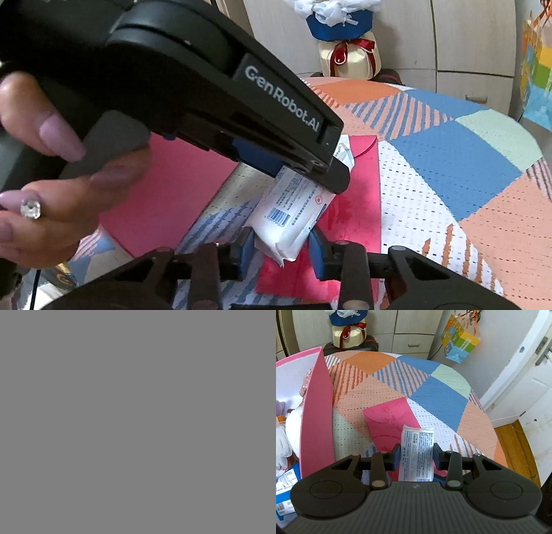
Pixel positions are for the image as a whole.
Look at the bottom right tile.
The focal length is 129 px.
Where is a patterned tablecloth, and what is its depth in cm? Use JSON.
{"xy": [441, 396], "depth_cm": 30.9}
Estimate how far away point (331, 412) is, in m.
0.208
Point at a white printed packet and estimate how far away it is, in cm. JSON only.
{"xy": [417, 449], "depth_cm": 14.4}
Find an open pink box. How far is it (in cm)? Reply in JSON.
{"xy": [317, 406], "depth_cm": 13.9}
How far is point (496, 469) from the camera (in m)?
0.070
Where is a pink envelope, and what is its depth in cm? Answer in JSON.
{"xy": [390, 417], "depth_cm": 23.5}
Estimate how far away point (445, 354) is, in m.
0.645
